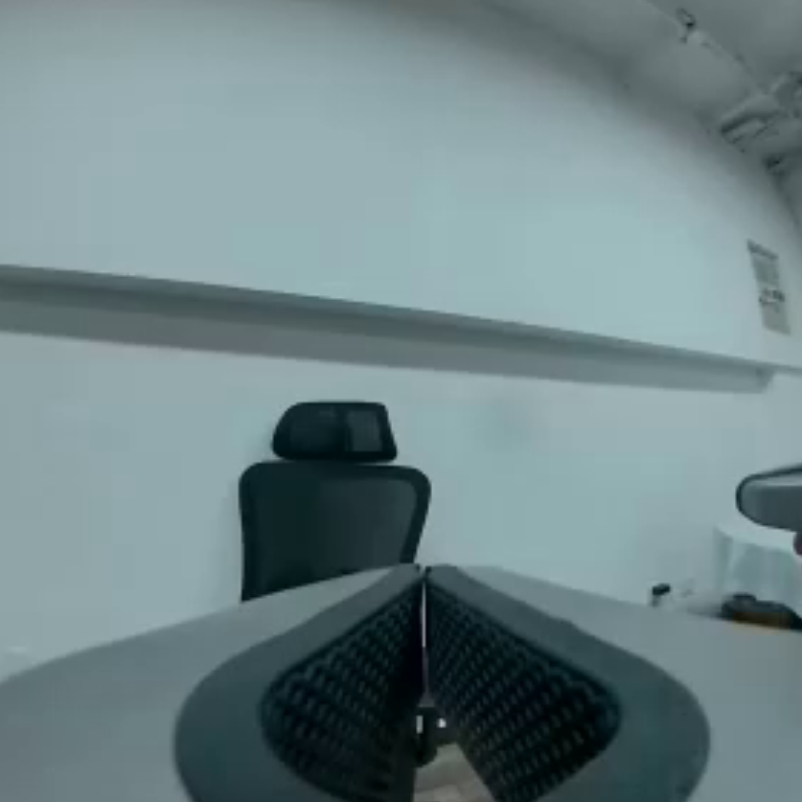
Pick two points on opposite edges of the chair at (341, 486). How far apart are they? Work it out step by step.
Real size ≈ 48.2 cm
Endpoints: (240, 509), (417, 469)
Apparent size = √((417 − 240)² + (509 − 469)²) = 181 px
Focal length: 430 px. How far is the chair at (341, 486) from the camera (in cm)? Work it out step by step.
Depth = focal length × real size ÷ apparent size = 430 × 48.2 ÷ 181 = 114.5 cm
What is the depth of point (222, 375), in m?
1.158
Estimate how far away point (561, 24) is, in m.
1.768
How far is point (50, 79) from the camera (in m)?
0.963
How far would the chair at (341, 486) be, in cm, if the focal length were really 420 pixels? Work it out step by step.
Depth = focal length × real size ÷ apparent size = 420 × 48.2 ÷ 181 = 111.8 cm
